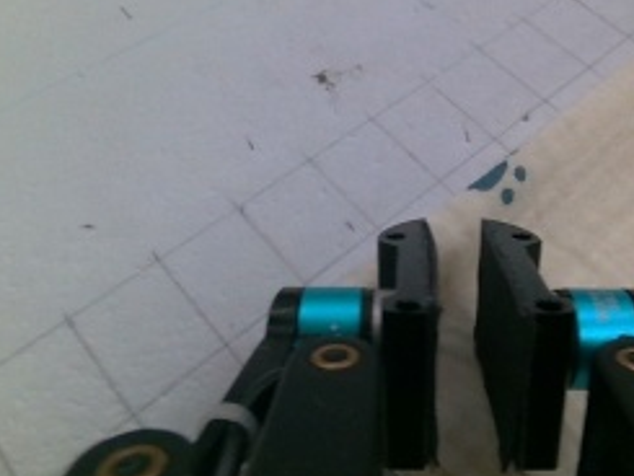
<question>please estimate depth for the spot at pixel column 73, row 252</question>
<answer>0.124 m or so.</answer>
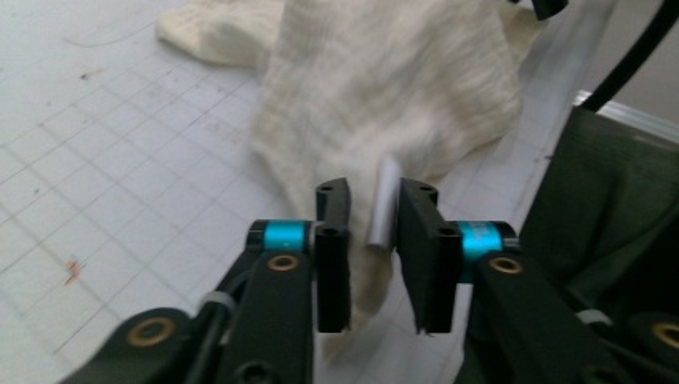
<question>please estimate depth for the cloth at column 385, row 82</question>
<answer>0.123 m or so.</answer>
